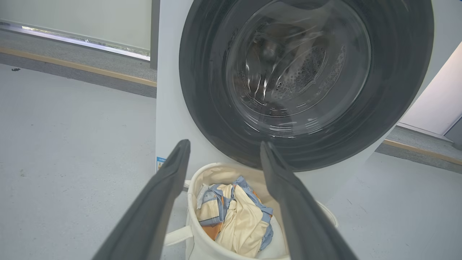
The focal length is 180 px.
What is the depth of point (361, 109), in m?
0.392
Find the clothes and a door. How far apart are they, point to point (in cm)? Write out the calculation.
Clothes: at (231, 216), depth ≈ 42.5 cm
Door: at (202, 90), depth ≈ 39.8 cm
Offset in the image plane ≈ 30.0 cm
Depth offset = 42.5 − 39.8 = 2.7 cm
Total distance = √(offset in the image plane² + depth offset²) = √(30.0² + 2.7²) = 30.1 cm
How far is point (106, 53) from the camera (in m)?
1.137
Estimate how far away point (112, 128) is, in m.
0.856
